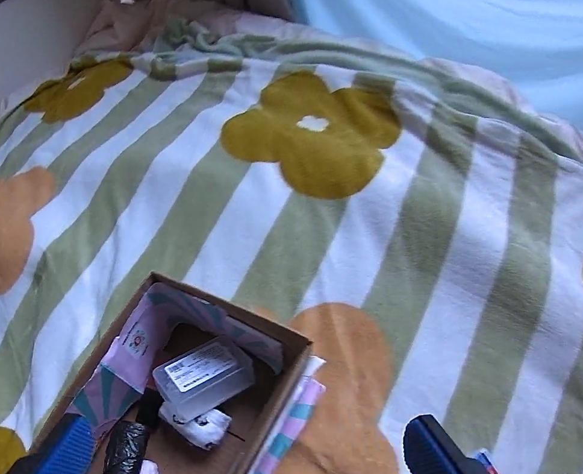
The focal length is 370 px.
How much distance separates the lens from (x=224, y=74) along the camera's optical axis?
0.67m

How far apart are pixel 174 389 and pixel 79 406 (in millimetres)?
93

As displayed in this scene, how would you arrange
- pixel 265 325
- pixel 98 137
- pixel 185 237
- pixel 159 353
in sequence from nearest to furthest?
pixel 265 325 → pixel 159 353 → pixel 185 237 → pixel 98 137

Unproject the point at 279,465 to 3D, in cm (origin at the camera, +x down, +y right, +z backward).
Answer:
(22.1, -0.7, -31.0)

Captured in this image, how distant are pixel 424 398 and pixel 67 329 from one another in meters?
0.43

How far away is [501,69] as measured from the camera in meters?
0.76

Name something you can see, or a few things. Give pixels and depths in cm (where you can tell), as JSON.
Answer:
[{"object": "white spotted cloth", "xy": [203, 424], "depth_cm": 30.1}, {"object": "open cardboard box", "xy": [238, 470], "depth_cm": 22.5}, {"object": "clear plastic case", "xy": [203, 378]}, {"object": "striped flower blanket", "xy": [365, 216], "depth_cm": 44.9}]

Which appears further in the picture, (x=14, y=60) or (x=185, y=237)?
(x=14, y=60)

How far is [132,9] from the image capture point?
786mm

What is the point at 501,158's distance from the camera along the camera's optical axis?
19.48 inches

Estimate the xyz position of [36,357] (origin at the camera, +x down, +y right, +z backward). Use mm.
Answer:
(139, -319, -362)

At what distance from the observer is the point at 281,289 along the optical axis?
1.365ft

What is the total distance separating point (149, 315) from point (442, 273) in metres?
0.33

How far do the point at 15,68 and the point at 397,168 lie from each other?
850 millimetres

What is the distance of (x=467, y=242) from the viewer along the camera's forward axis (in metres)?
0.41

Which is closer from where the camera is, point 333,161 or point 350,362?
point 350,362

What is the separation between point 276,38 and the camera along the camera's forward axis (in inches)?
27.87

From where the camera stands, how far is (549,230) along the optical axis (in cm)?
43.1
